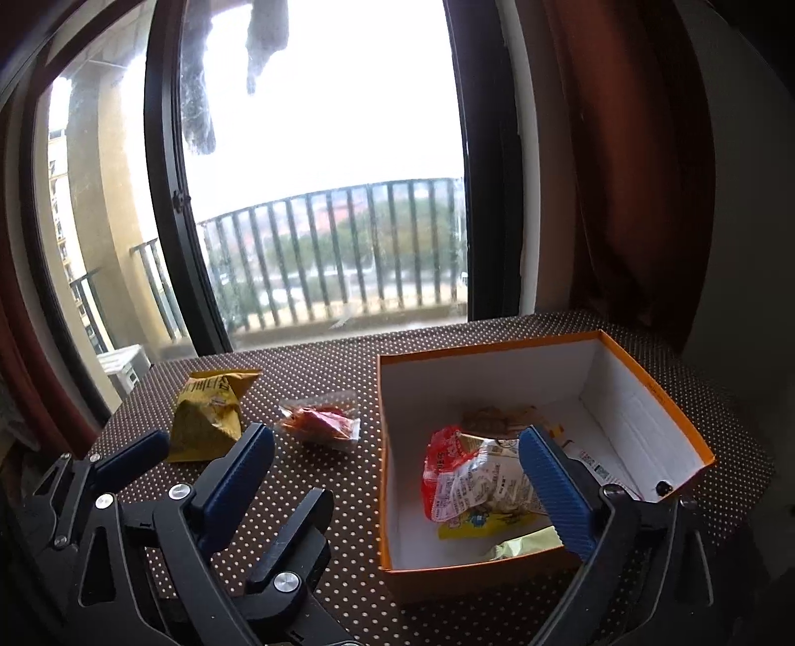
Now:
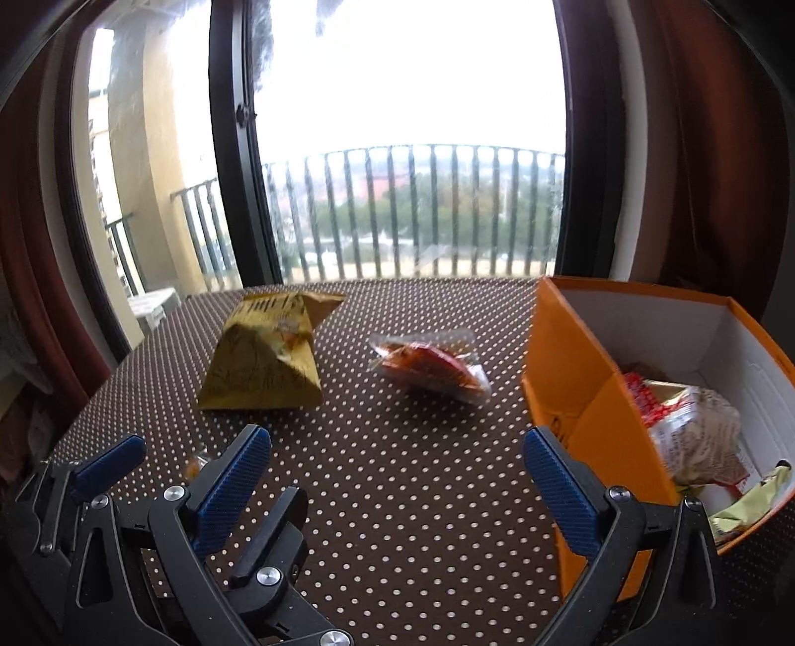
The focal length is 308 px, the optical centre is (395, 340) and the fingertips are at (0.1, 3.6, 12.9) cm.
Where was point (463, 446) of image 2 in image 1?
[336, 483]
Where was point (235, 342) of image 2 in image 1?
[185, 414]
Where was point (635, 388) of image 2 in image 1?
[453, 438]
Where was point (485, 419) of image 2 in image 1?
[355, 460]
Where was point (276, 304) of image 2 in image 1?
[210, 384]
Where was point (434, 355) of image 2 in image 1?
[314, 417]
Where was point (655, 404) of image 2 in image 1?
[462, 451]
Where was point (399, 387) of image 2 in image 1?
[297, 440]
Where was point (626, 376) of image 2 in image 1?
[446, 429]
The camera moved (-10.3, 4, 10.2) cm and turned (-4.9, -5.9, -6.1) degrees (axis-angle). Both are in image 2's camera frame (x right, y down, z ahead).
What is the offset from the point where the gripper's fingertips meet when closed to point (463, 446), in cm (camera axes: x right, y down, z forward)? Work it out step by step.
Match in image 1: (336, 483)
Lens distortion: too large to triangulate
Depth ≈ 23.3 cm
Right of the camera ≈ 5.4 cm
Down from the camera ≈ 8.6 cm
Offset = (right, down, depth) - fingertips = (5.4, 8.6, 23.3) - (0.1, 3.6, 12.9) = (5.3, 5.0, 10.4) cm
Between the fingers? no
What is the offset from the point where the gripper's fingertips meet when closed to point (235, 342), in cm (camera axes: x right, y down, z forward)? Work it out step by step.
Match in image 1: (185, 414)
Lens distortion: too large to triangulate
Depth ≈ 28.3 cm
Right of the camera ≈ -16.3 cm
Down from the camera ≈ 0.2 cm
Offset = (right, down, depth) - fingertips = (-16.3, 0.2, 28.3) - (0.1, 3.6, 12.9) = (-16.4, -3.4, 15.4) cm
Between the fingers? no
